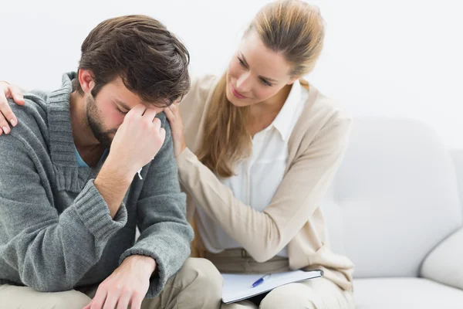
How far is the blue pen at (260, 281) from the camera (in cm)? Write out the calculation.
Edges: (251, 287), (270, 273)
Physical span across the line of sight: about 4.6 cm
Apparent span = sqrt((270 - 251)^2 + (287 - 273)^2) = 24 px
Focal length: about 1050 px
Depth = focal length * physical span / apparent span = 1050 * 4.6 / 24 = 201.2 cm
